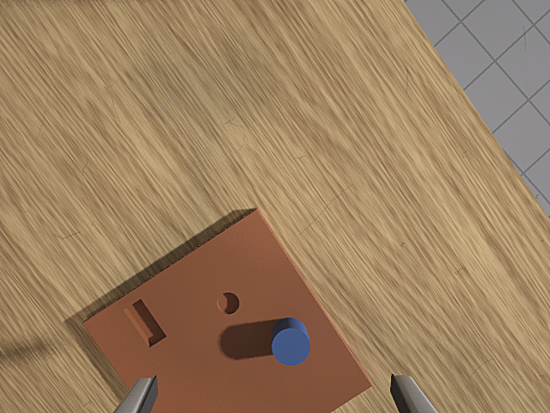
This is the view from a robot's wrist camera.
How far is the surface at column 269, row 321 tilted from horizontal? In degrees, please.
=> 1
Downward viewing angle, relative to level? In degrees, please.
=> 87
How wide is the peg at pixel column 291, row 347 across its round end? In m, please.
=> 0.02
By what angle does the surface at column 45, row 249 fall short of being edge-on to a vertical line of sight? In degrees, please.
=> 90
